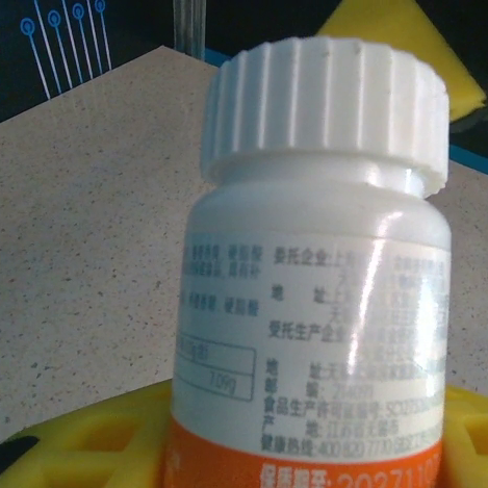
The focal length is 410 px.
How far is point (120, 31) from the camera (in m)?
0.569
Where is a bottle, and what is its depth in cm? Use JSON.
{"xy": [313, 313], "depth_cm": 5.4}
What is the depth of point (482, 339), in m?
0.380
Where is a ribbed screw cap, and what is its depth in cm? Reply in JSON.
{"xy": [324, 104], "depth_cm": 5.9}
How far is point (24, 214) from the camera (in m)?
0.379
